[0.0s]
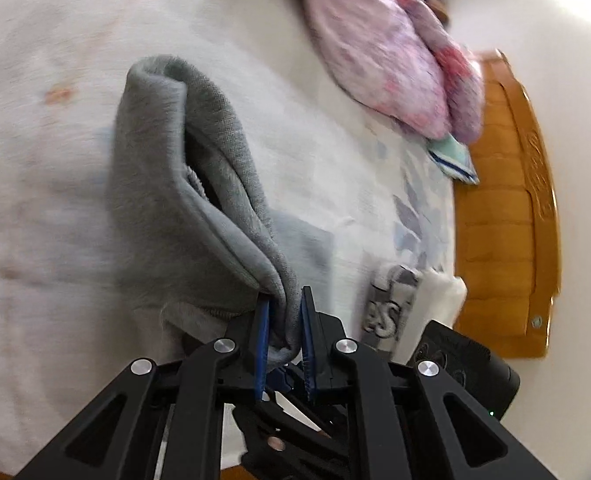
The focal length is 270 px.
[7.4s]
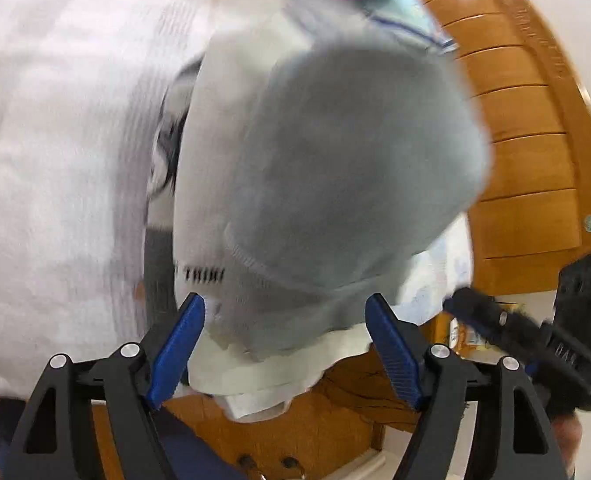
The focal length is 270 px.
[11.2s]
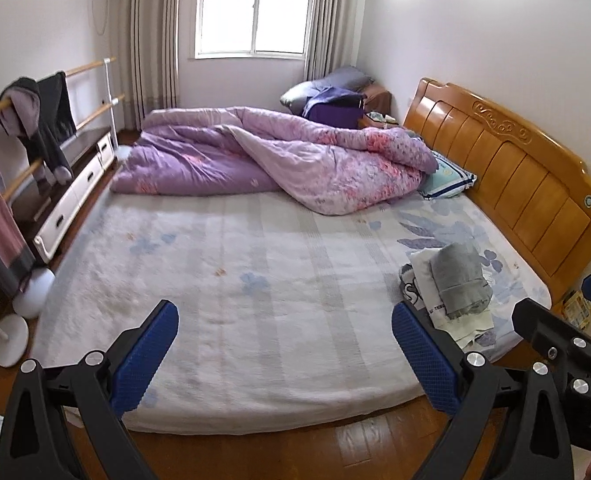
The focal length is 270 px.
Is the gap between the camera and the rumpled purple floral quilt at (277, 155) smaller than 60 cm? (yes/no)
No.
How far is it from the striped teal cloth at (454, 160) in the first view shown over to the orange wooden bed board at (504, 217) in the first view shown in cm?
I get 37.3 cm.
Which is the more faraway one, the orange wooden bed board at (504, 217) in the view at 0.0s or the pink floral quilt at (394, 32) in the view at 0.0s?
The farther one is the orange wooden bed board.
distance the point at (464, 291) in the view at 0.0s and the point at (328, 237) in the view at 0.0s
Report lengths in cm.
Roughly 39.8 cm.
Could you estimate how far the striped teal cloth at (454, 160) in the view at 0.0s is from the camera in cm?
It's 98.9 cm away.
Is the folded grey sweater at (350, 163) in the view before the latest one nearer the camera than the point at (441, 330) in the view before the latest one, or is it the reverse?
The folded grey sweater at (350, 163) in the view before the latest one is closer to the camera.
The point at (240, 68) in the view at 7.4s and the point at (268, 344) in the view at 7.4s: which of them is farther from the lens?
I think the point at (268, 344) in the view at 7.4s.
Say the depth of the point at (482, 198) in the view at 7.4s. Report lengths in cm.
Maybe 65.9 cm.
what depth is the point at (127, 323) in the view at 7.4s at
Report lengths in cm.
Its depth is about 21.8 cm.
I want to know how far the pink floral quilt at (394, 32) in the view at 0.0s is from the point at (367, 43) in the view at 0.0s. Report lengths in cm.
Best guess: 12.2 cm.
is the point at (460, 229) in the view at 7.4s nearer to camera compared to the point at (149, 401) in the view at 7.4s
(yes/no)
No.
